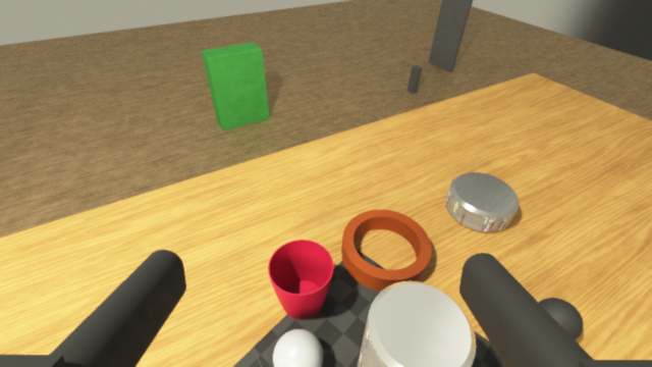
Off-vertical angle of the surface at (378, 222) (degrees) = 0
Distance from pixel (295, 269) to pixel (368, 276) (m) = 0.076
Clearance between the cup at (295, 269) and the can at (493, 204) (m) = 0.195
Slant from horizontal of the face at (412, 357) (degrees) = 0
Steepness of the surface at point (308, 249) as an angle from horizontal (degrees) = 84
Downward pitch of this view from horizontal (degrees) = 42
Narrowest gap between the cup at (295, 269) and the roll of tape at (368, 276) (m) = 0.034
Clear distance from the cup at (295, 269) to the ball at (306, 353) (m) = 0.017
